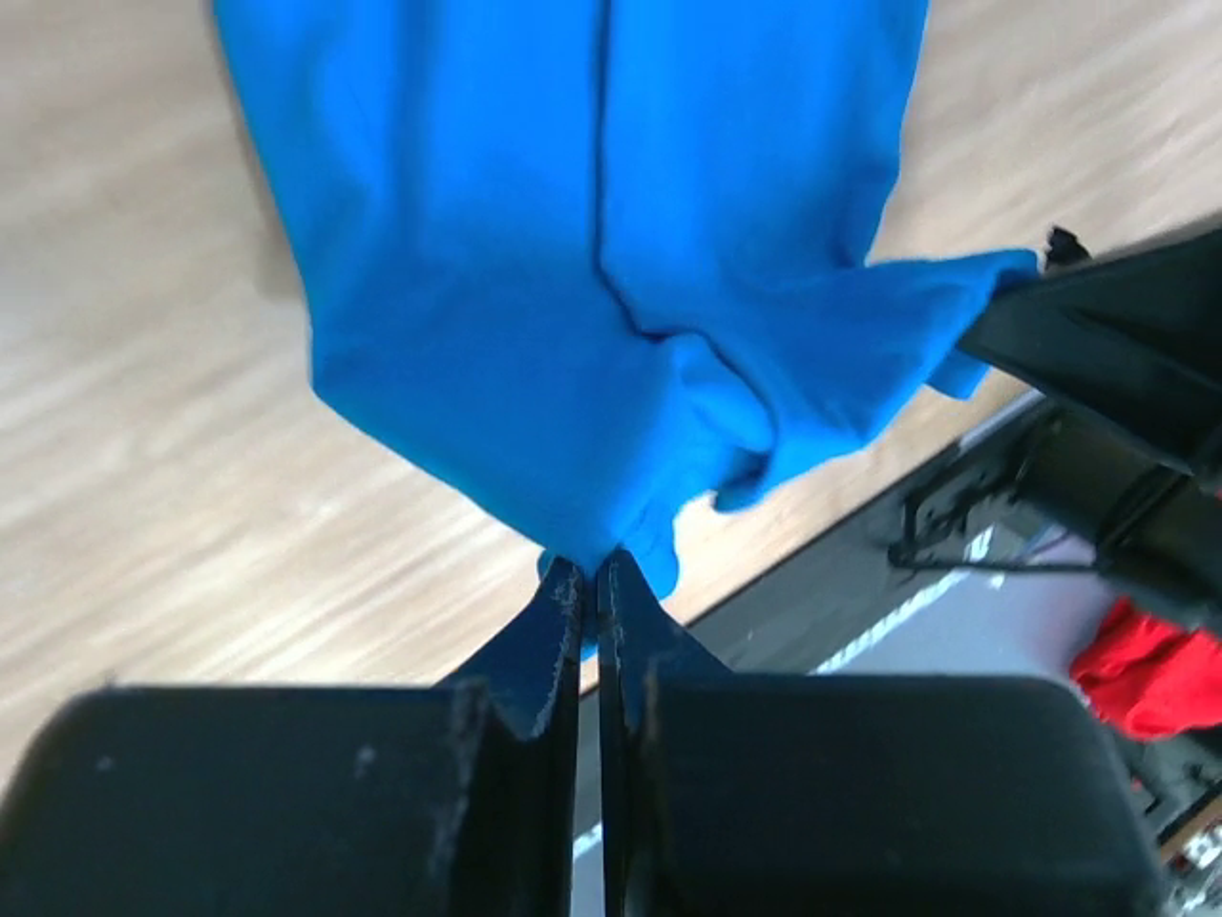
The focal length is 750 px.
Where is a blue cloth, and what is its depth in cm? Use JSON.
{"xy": [583, 220], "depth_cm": 22.0}
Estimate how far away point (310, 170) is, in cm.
18.0
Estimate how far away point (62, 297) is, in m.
0.176
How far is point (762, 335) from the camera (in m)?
0.248
